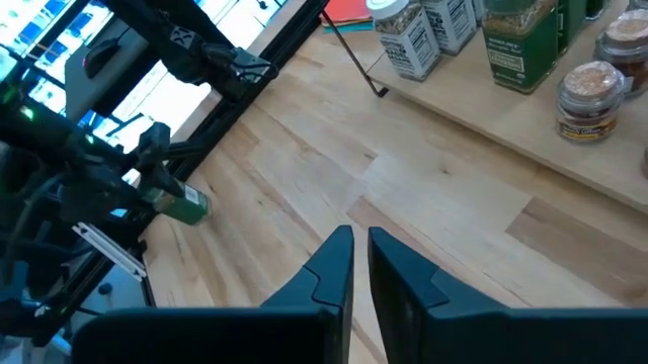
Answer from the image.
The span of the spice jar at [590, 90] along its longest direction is 6.0 centimetres.
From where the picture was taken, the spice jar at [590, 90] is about 22.7 centimetres away.
